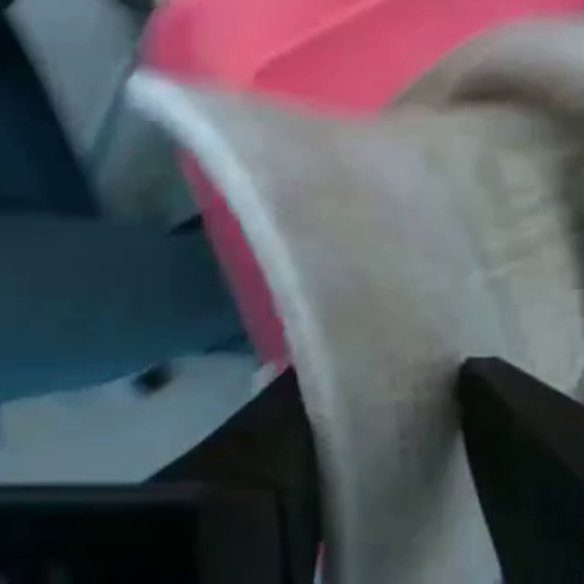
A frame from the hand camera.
- Fingertips to the tan hat at column 381, row 462: how far?
[a] 7.3 centimeters
[b] 4.5 centimeters
[c] 2.8 centimeters
- [c]
